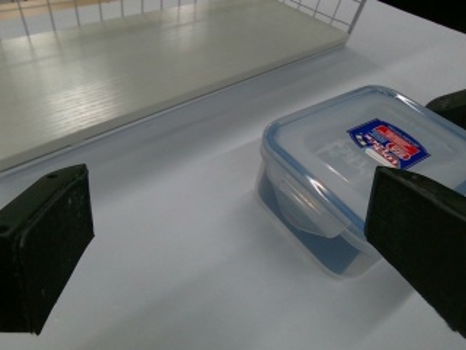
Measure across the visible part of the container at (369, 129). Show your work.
Physical size ~ 11.7 cm
Edge pixels: (282, 223), (432, 112)
Size in the image = sqrt((432 - 282)**2 + (223 - 112)**2) = 187 px
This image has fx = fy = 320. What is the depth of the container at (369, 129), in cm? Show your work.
Depth = focal length * physical size / size in the image = 320 * 11.7 / 187 = 20.0 cm
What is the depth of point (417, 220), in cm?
8.0
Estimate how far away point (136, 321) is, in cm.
15.6
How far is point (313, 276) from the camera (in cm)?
18.0
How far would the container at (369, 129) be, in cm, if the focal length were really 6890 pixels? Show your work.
Depth = focal length * physical size / size in the image = 6890 * 11.7 / 187 = 431.1 cm
